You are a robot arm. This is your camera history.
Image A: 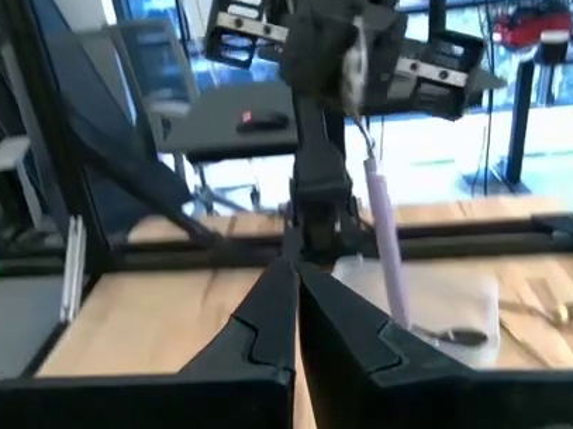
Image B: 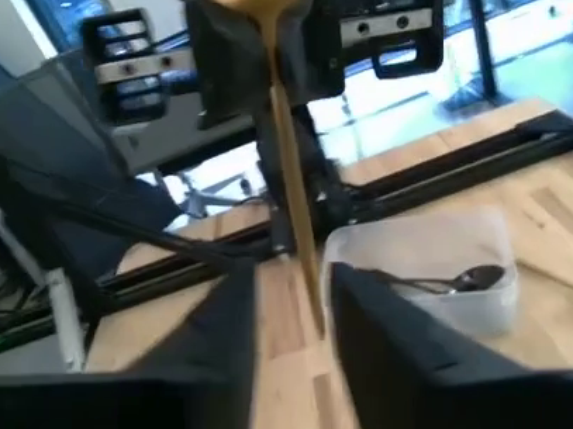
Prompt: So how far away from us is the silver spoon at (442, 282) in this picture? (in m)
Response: Depth: 0.5 m.

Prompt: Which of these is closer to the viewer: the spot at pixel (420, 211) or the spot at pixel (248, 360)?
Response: It's the spot at pixel (248, 360).

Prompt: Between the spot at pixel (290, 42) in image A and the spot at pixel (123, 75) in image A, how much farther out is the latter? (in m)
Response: 1.7 m farther.

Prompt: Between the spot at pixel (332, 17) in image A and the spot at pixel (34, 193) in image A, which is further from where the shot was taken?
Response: The spot at pixel (34, 193) in image A is further.

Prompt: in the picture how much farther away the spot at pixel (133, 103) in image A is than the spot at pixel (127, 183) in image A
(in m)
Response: 1.4 m more distance.

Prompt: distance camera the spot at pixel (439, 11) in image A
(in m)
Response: About 1.2 m from the camera.

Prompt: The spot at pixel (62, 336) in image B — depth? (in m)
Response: I'd estimate 0.6 m.

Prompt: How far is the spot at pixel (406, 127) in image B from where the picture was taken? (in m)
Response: The spot at pixel (406, 127) in image B sits about 2.6 m away.

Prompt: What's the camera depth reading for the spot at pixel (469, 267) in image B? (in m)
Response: About 0.5 m from the camera.

